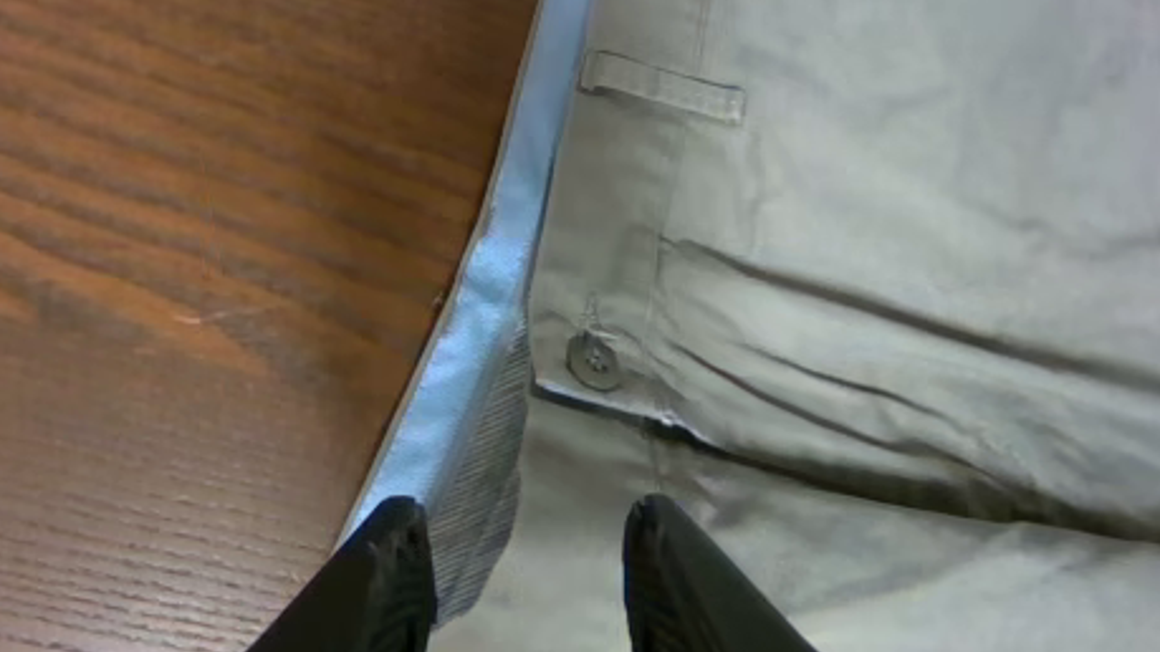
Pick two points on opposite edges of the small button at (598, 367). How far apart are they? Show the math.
Physical span: about 1.8 cm
Edge pixels: (571, 340), (616, 385)
Span in pixels = sqrt((616 - 571)^2 + (385 - 340)^2) = 64 px
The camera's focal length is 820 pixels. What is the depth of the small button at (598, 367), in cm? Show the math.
Distance = focal length * physical span / span in pixels = 820 * 1.8 / 64 = 23.1 cm
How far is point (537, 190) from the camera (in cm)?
23.7
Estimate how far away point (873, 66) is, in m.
0.270
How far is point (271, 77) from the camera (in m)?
0.227
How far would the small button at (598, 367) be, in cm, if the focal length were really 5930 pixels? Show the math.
Distance = focal length * physical span / span in pixels = 5930 * 1.8 / 64 = 166.8 cm
